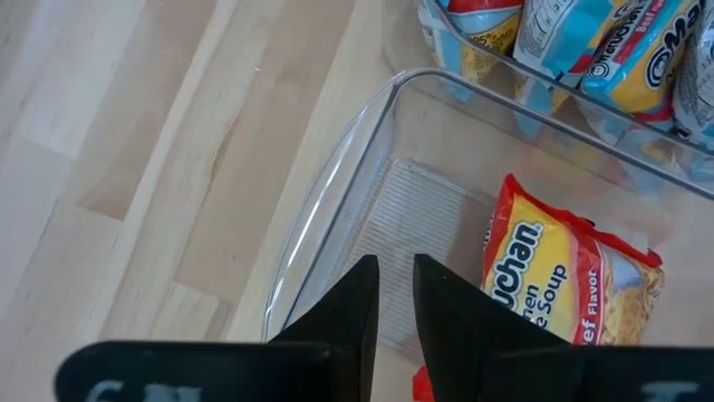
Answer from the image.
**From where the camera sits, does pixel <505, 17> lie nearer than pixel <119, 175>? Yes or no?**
yes

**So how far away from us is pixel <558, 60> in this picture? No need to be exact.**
7 in

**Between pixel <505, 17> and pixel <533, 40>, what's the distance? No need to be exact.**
1 in

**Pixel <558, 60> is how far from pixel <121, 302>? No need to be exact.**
12 in

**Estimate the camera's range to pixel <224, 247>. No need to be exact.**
10 in

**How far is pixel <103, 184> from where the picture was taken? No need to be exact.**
10 in

